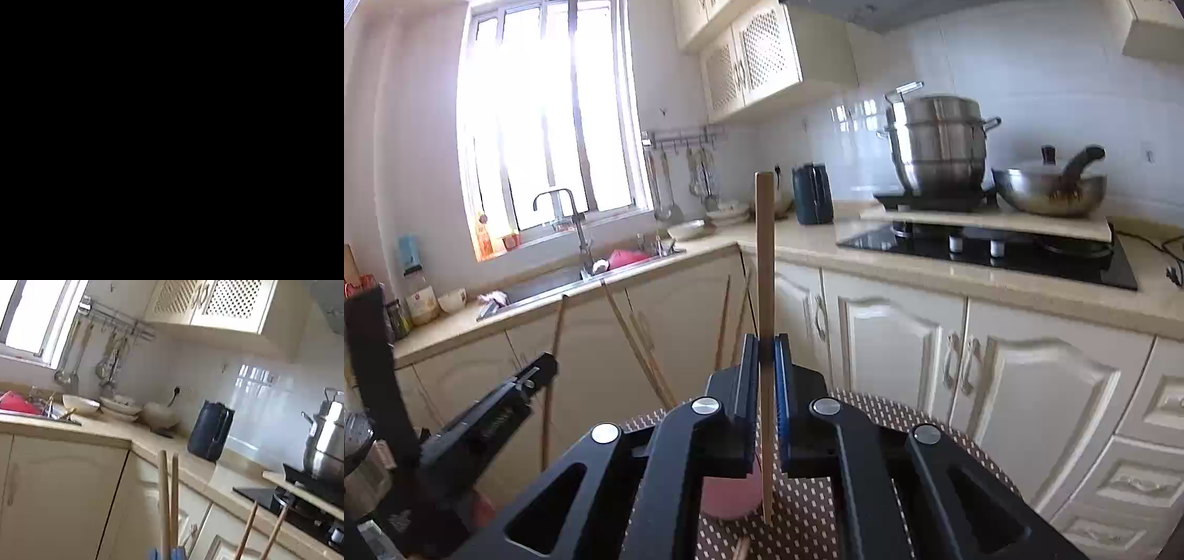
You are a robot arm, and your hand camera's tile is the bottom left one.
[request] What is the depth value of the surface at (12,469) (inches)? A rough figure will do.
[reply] 32 in
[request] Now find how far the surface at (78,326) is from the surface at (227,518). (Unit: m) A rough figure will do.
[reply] 1.17 m
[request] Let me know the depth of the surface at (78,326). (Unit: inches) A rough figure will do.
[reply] 57 in
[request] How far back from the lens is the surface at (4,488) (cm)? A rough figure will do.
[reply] 82 cm
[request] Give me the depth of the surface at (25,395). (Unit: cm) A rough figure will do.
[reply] 128 cm
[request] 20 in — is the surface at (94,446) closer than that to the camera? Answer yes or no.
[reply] No
